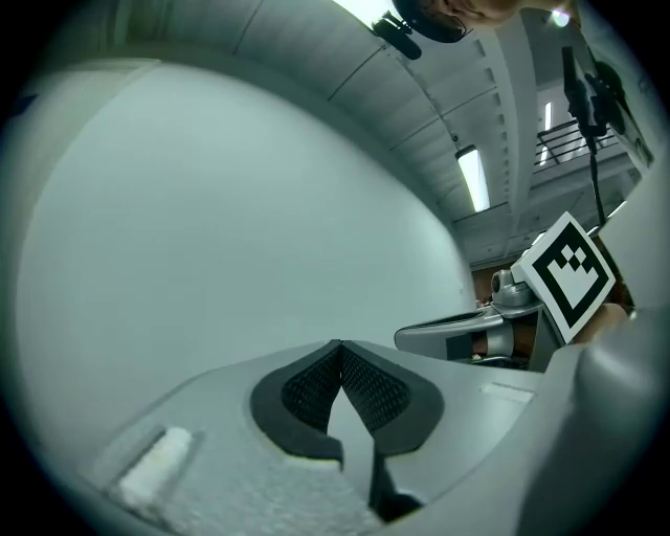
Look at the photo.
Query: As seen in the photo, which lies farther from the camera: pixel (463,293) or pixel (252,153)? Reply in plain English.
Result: Pixel (463,293) is deeper.
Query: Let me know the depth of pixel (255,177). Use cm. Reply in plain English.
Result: Estimated at 40.6 cm.
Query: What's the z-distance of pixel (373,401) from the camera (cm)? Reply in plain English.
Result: It's about 7.0 cm away.
